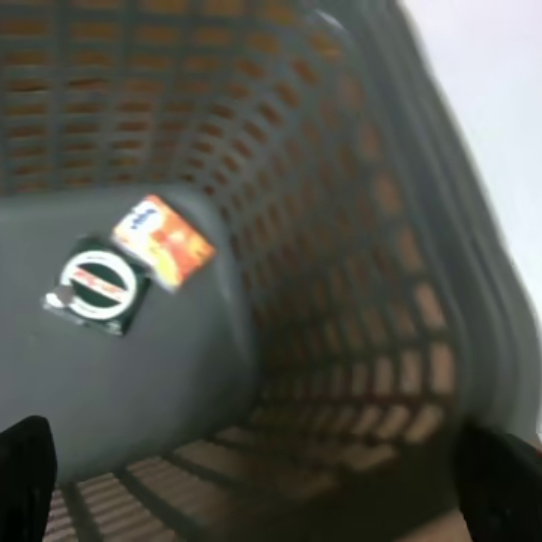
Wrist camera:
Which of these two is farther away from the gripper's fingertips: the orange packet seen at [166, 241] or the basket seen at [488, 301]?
The orange packet.

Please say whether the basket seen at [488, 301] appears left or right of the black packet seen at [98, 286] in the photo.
Right.

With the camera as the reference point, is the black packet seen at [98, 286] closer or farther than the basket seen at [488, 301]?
Farther.

